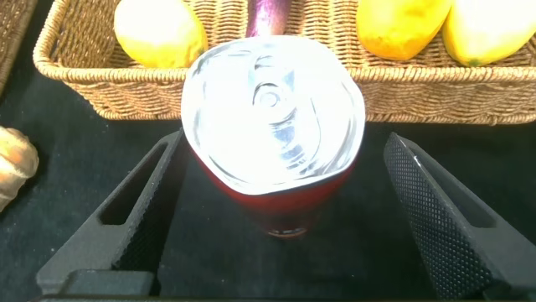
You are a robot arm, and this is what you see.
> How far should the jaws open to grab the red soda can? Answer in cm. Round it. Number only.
5
